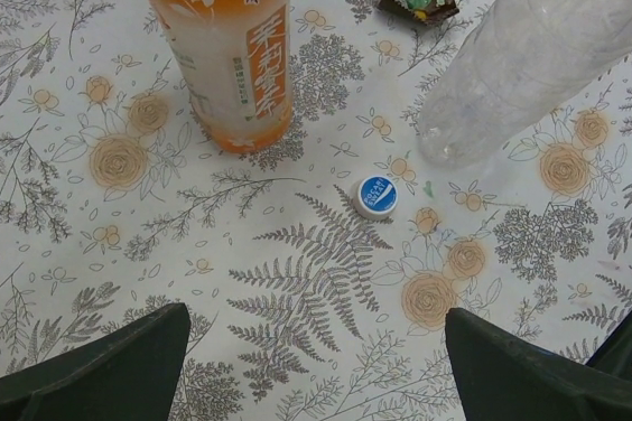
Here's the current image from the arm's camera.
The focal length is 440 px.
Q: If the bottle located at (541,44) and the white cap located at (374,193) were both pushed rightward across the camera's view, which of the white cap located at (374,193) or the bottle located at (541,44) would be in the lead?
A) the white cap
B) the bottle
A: B
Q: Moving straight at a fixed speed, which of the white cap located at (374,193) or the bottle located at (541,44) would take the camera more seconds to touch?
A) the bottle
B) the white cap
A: B
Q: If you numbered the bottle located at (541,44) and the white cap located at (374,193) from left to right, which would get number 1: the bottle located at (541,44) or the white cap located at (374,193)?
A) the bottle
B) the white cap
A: B
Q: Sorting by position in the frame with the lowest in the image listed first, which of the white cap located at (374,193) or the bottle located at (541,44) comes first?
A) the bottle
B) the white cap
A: B
